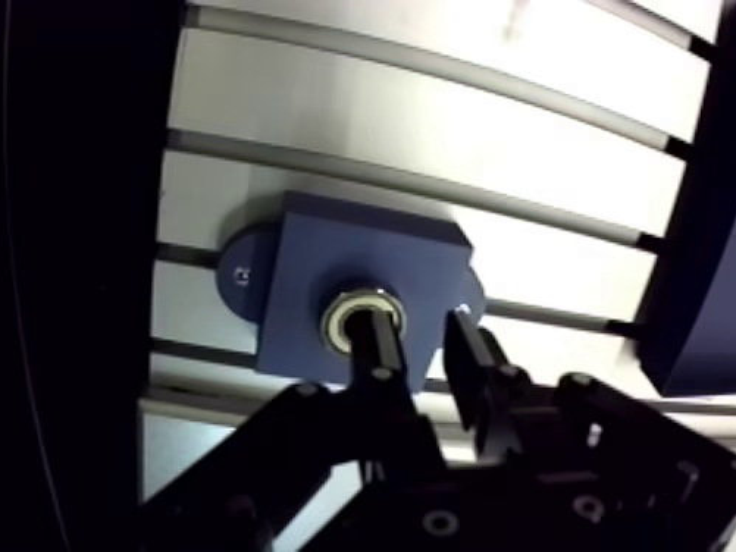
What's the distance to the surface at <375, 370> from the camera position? 14 centimeters.
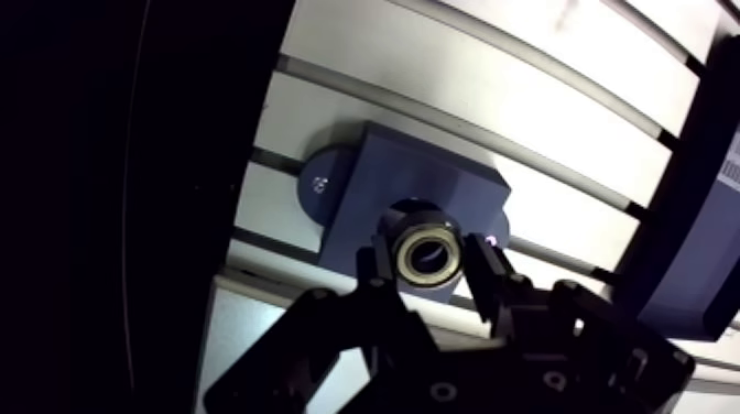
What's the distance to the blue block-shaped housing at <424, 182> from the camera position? 19 centimeters.
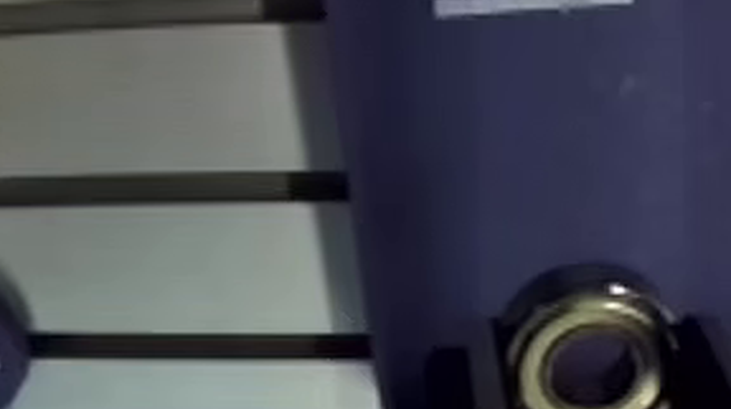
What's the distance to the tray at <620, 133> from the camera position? 25 centimeters.
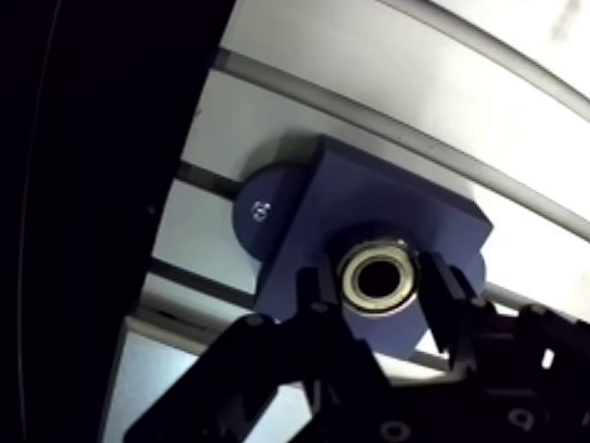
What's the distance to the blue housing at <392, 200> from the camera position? 18 centimeters.
